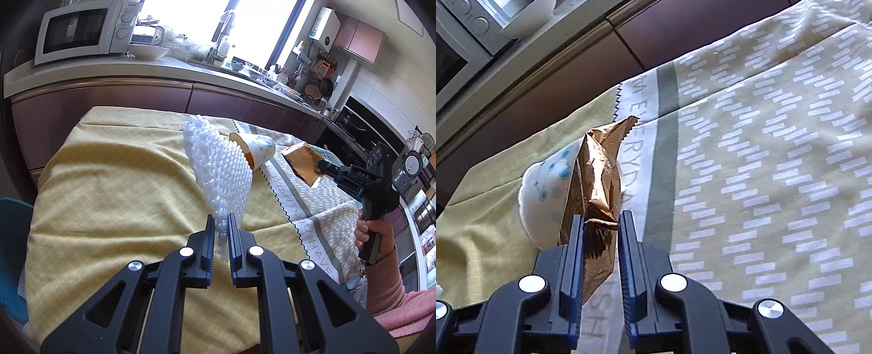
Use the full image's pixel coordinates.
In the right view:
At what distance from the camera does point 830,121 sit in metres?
0.18

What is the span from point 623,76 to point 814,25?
0.44 metres

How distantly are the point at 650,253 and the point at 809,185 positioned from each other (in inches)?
4.52

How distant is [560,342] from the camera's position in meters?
0.07

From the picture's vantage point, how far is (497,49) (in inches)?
28.29

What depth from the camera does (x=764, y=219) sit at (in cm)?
17.0

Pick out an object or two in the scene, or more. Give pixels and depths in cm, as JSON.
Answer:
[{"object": "crumpled gold wrapper", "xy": [596, 171], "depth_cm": 13.0}, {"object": "cup", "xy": [544, 196], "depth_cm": 23.0}]

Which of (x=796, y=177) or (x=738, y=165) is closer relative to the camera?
(x=796, y=177)

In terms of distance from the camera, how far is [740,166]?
0.20m

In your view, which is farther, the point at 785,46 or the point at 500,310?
the point at 785,46

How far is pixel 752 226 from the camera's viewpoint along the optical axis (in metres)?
0.17

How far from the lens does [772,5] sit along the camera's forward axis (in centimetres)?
53.4

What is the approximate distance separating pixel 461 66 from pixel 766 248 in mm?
873

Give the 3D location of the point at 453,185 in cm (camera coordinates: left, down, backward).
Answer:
(54.5, 3.3, -74.5)

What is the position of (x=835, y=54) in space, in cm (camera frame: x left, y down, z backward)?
(-14.4, -8.8, -20.3)

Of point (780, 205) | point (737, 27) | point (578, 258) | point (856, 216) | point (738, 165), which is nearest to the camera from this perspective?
point (578, 258)

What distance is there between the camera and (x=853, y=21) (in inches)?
8.00

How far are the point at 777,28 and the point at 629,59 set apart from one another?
1.268 feet
